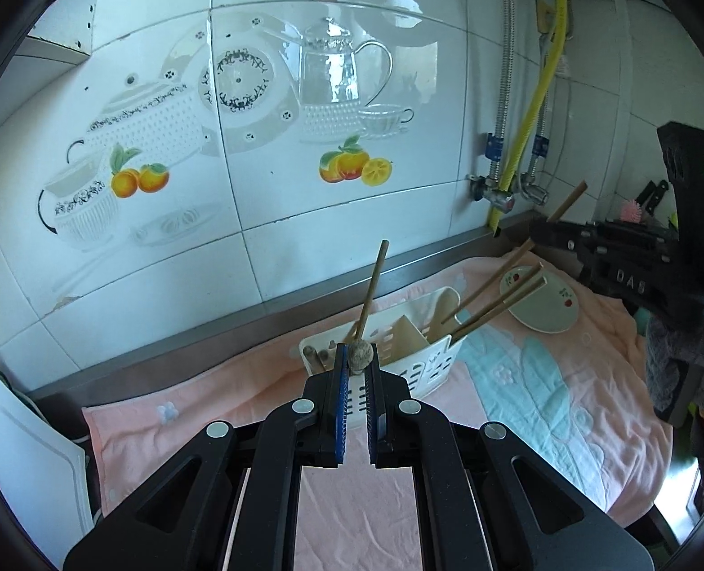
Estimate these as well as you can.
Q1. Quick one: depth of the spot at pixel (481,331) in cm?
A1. Around 45.2cm.

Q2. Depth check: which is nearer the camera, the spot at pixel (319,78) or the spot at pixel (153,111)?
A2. The spot at pixel (153,111), by the look of it.

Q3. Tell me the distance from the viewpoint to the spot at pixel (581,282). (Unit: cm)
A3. Around 49.0cm.

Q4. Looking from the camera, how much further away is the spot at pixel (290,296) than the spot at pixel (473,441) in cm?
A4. Estimated 30.6cm.

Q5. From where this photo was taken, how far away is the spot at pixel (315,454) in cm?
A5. It's roughly 6.2cm from the lens.

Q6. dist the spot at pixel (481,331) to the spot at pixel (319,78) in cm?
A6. It's about 45.7cm.

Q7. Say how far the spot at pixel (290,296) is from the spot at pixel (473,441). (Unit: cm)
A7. I get 32.9cm.

